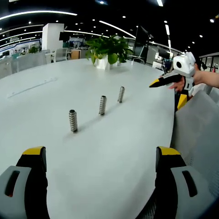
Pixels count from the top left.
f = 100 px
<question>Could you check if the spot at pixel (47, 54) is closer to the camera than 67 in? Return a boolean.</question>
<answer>False</answer>
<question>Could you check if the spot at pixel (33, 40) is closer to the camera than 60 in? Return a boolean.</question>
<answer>False</answer>
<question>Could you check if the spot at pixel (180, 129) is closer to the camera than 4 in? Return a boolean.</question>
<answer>False</answer>
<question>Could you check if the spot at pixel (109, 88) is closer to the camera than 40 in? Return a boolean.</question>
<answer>True</answer>
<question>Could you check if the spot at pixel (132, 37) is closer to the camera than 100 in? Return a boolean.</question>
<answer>False</answer>
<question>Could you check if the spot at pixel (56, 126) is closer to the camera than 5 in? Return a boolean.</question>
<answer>False</answer>
